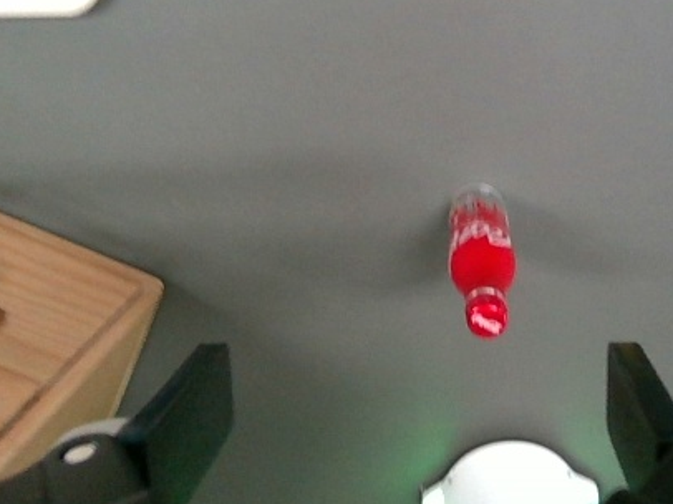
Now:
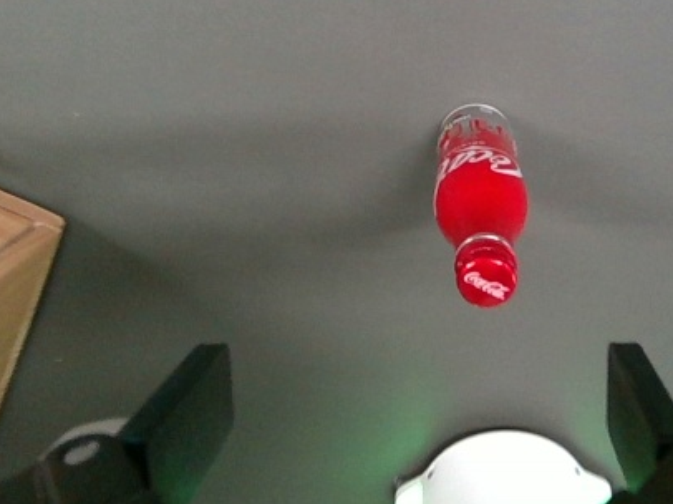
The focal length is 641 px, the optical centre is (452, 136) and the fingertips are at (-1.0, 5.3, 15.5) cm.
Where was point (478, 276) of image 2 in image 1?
[479, 316]
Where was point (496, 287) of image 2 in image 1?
[494, 324]
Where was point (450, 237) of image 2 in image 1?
[460, 289]
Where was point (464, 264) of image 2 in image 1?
[470, 309]
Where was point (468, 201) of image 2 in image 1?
[472, 263]
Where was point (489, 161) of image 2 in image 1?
[487, 232]
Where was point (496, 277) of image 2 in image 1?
[492, 317]
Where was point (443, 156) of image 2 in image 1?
[453, 228]
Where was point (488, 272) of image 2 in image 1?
[486, 314]
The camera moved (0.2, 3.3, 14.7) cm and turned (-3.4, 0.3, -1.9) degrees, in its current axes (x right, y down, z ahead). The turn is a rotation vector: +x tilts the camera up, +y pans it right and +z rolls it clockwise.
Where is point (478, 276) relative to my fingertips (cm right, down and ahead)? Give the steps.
Same point in image 1: (479, 316)
Lens distortion: small
Corrected for the turn = (479, 316) rotated by (3.4, -0.3, 1.9) degrees = (470, 276)
Shift in x = 470 - 478 = -8 px, too small to triangulate
Estimated depth ~ 27.8 cm
Right of the camera = (x - centre x) * depth / focal length = (478 - 452) * 27.8 / 641 = 1.1 cm
Down from the camera = (y - centre y) * depth / focal length = (276 - 136) * 27.8 / 641 = 6.1 cm
Offset = (right, down, depth) - fingertips = (1.1, 6.1, 27.8) - (-1.0, 5.3, 15.5) = (2.1, 0.8, 12.3) cm
Between the fingers? no
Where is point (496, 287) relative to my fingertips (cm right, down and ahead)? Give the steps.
Same point in image 1: (494, 324)
Lens distortion: small, but the parallax is too slight for a reliable depth
Estimated depth ~ 27.8 cm
Right of the camera = (x - centre x) * depth / focal length = (496 - 452) * 27.8 / 641 = 1.9 cm
Down from the camera = (y - centre y) * depth / focal length = (287 - 136) * 27.8 / 641 = 6.5 cm
Offset = (right, down, depth) - fingertips = (1.9, 6.5, 27.8) - (-1.0, 5.3, 15.5) = (2.9, 1.2, 12.3) cm
Between the fingers? no
